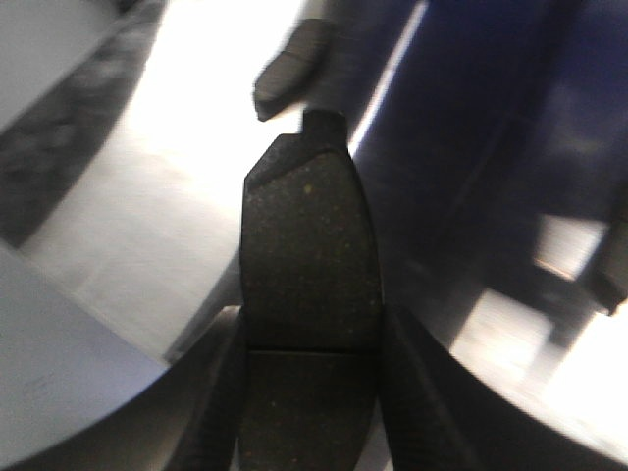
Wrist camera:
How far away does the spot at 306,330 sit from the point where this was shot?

11.9 centimetres

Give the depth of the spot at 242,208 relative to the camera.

11.7 centimetres

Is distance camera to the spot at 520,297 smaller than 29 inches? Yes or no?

Yes

